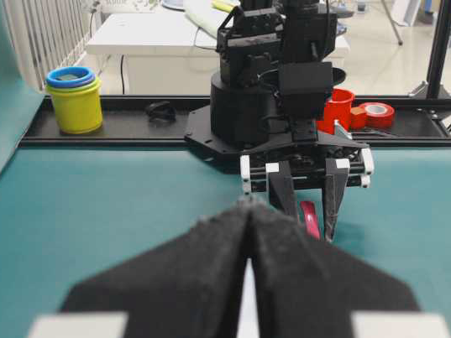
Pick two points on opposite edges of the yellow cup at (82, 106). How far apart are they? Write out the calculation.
Actual size ≈ 6.7 cm
Opposite edges: (55, 111), (100, 104)
Size in the image = √((100 − 55)² + (111 − 104)²) = 46 px
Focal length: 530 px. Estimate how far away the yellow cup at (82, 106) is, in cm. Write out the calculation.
Distance = focal length × actual size ÷ size in the image = 530 × 6.7 ÷ 46 = 77.2 cm
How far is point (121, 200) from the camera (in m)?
0.669
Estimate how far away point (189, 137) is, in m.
0.772
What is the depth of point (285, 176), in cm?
52.2
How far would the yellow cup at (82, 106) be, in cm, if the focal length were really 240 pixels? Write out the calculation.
Distance = focal length × actual size ÷ size in the image = 240 × 6.7 ÷ 46 = 35.0 cm
